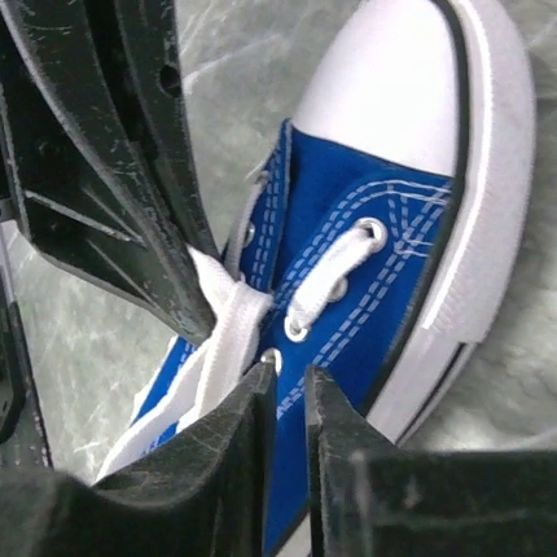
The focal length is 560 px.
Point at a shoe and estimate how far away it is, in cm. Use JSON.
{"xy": [356, 281], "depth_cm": 15.1}
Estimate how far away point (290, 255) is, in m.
0.166
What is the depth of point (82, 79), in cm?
15.3
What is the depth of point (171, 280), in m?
0.168
